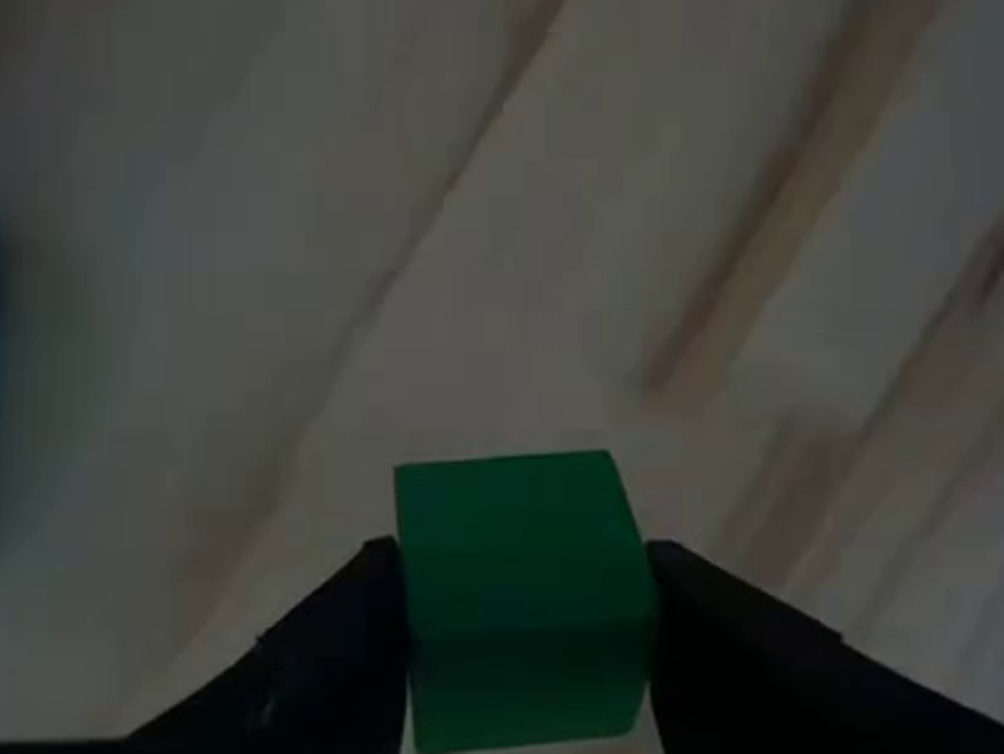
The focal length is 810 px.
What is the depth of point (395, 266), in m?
0.226
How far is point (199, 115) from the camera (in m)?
0.225
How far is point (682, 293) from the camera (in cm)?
22.8
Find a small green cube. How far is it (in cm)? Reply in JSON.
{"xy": [514, 596], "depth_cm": 9.4}
